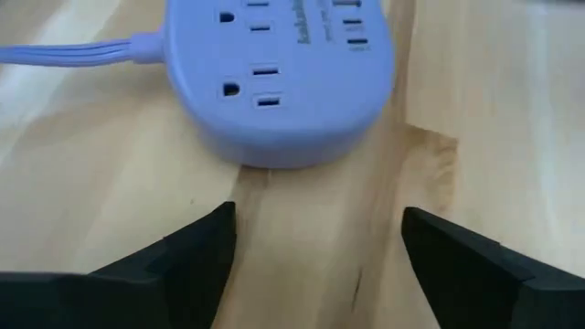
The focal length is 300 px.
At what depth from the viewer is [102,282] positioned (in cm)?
4.1

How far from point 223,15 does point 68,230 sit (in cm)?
9.7

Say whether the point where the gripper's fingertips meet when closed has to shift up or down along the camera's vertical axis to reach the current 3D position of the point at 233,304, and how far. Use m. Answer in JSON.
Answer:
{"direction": "down", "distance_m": 0.029}

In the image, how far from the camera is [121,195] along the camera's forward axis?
11.4 cm

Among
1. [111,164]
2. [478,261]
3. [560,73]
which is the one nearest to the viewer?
[478,261]

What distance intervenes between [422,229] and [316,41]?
0.073 metres

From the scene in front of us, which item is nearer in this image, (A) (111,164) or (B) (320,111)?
(B) (320,111)

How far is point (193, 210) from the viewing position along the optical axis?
0.373 feet

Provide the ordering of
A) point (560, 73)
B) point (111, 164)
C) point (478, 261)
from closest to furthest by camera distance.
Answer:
point (478, 261) < point (111, 164) < point (560, 73)

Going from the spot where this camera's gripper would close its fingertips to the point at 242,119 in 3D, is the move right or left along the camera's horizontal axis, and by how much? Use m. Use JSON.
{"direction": "left", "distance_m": 0.027}

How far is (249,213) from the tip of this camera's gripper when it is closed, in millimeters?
29

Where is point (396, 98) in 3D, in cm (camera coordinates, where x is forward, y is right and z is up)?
(14.4, 4.9, 3.4)

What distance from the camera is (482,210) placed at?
12.4cm

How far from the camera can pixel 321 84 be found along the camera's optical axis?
0.327 feet

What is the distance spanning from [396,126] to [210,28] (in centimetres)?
8.9

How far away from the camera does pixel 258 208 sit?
0.382ft

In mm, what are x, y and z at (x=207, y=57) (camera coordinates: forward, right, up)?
(100, -30, 38)

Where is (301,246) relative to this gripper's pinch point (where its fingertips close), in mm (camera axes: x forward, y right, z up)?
(3, -8, -11)

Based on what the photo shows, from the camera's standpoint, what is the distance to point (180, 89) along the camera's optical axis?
0.319 feet

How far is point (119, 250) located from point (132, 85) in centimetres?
7.4

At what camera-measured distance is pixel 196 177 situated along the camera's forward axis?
0.119 metres

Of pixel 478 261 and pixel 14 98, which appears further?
pixel 14 98

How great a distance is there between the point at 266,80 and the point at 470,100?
109 mm

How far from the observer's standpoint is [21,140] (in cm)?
12.0

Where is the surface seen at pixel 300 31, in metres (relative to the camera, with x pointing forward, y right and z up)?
(0.106, 0.002, 0.049)

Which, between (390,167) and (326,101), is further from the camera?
(390,167)

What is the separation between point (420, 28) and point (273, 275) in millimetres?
152
